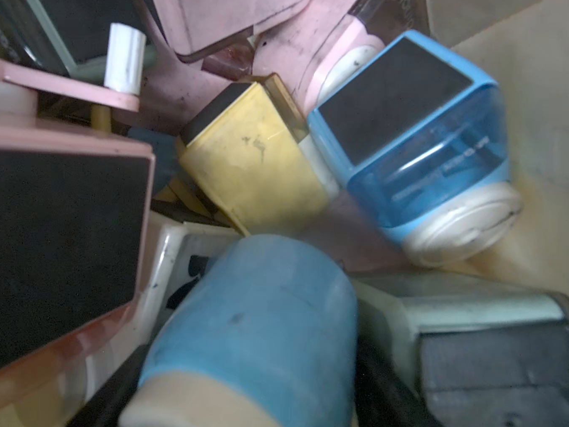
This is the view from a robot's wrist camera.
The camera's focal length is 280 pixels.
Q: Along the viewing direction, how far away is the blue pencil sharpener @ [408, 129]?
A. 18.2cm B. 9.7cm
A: B
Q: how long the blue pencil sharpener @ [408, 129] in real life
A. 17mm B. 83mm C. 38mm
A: B
